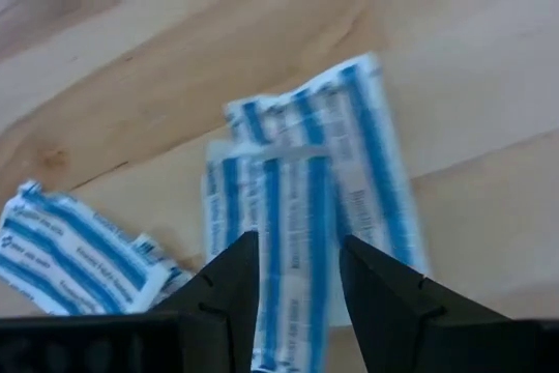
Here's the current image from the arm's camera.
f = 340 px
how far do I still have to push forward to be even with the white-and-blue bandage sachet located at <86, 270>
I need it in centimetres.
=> 3.0
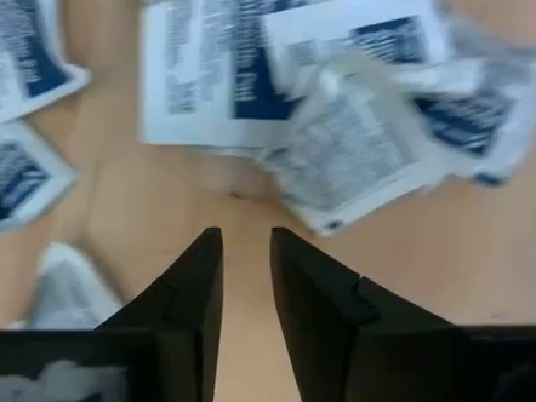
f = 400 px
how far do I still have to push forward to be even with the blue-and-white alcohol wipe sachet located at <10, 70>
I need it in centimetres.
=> 3.8
